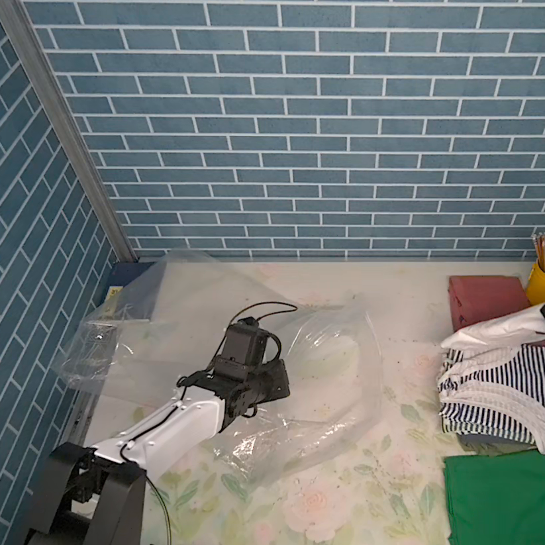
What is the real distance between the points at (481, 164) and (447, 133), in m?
0.113
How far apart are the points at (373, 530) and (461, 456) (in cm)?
21.3
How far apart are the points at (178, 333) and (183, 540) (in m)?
0.442
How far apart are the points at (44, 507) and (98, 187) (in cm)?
81.1
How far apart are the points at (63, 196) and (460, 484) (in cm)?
95.2
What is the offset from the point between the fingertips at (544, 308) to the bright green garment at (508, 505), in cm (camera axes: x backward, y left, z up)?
-5.8, 4.0, -34.4
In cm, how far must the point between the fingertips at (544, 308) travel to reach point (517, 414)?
21.9
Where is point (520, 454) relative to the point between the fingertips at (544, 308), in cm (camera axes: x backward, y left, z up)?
-9.4, 0.5, -26.7
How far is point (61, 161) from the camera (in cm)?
99.6
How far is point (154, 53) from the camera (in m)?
0.876
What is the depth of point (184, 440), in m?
0.559
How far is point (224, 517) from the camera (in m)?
0.840
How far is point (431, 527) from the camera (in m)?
0.832
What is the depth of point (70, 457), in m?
0.457
